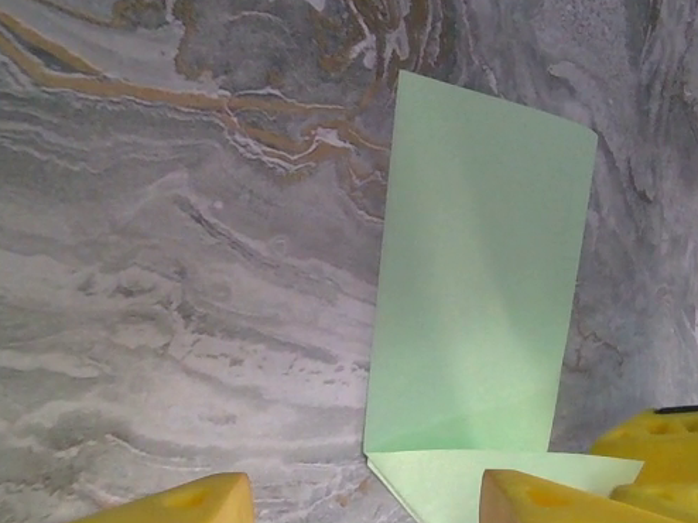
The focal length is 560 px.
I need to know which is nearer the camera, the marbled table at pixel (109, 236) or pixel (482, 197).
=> Closer: the marbled table at pixel (109, 236)
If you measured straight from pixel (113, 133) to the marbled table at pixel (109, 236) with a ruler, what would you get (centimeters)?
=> It comes to 1.7 centimeters.
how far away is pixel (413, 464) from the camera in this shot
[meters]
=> The depth is 0.159 meters.
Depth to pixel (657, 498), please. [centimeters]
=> 15.9 centimeters from the camera.
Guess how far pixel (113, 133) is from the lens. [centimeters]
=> It's 9.4 centimeters away.
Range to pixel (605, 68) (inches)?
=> Estimated at 8.5 inches.
